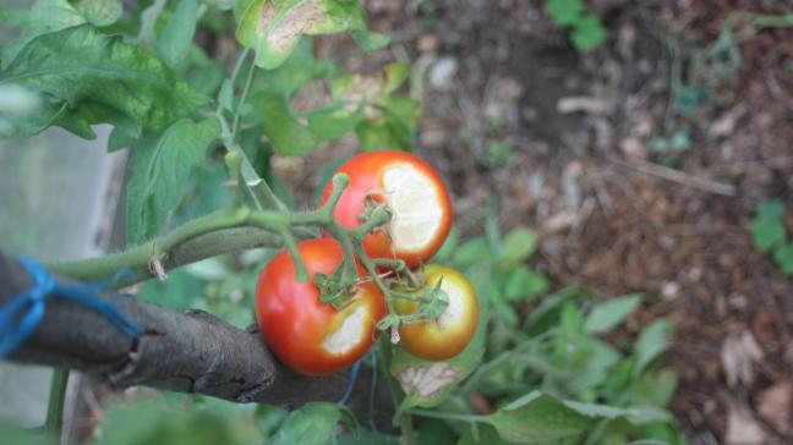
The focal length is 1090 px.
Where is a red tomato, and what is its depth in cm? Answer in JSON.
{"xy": [315, 318], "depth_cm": 49.9}
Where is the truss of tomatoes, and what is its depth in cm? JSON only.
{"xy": [361, 314], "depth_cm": 50.7}
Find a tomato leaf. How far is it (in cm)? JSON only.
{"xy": [442, 372], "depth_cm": 58.8}
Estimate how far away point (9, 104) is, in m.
0.539
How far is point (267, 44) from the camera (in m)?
0.551
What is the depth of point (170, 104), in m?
0.558
